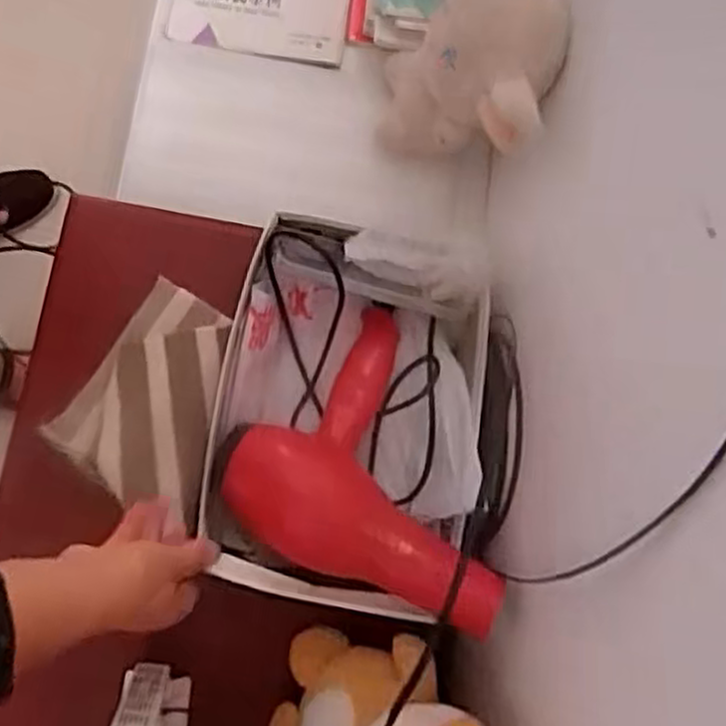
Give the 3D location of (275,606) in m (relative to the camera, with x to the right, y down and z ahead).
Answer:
(-0.077, 0.194, 0.684)

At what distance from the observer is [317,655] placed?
665 millimetres

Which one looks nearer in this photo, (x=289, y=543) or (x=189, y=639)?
(x=289, y=543)

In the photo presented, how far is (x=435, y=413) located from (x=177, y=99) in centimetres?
37.7

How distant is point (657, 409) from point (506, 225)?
0.19m

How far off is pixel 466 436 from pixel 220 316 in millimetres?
232

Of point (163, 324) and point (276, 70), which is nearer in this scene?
point (163, 324)

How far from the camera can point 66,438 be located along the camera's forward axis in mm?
656

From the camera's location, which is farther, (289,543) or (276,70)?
(276,70)

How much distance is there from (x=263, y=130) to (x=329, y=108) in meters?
0.07

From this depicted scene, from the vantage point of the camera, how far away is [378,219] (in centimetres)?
70.9

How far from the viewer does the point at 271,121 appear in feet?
2.34

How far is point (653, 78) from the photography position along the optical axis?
23.82 inches

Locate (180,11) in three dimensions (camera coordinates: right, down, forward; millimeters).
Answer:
(-187, -362, 707)

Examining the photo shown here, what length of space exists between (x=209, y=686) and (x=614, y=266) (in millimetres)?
485

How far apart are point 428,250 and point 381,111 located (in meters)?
0.19

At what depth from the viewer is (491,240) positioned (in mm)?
690

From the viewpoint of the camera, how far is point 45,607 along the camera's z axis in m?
0.47

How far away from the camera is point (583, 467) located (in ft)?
2.28

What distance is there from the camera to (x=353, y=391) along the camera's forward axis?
2.120 feet

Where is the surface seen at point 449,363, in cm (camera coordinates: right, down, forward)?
(6.9, -0.5, 65.3)
